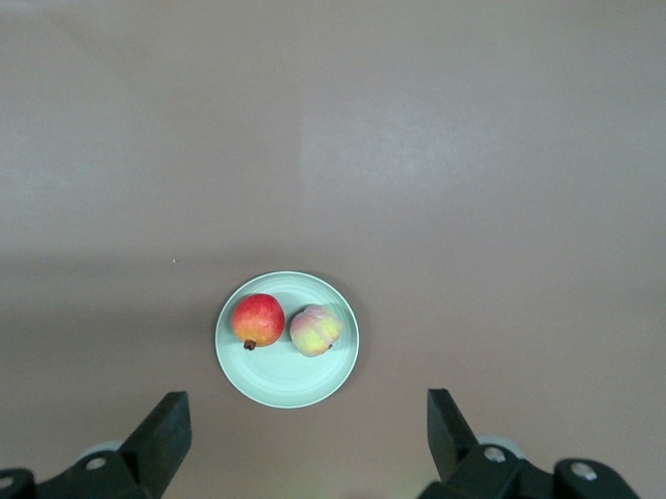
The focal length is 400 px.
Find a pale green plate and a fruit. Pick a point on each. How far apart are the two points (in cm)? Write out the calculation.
Pale green plate: at (274, 374), depth ≈ 65.2 cm
Fruit: at (257, 321), depth ≈ 57.5 cm
Gap across the image ≈ 10.1 cm
Depth gap = 65.2 - 57.5 = 7.7 cm
Distance = √(gap across the image² + depth gap²) = √(10.1² + 7.7²) = 12.7 cm
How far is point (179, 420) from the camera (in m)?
0.140
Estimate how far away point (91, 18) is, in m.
0.582
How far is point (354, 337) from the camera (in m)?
0.636
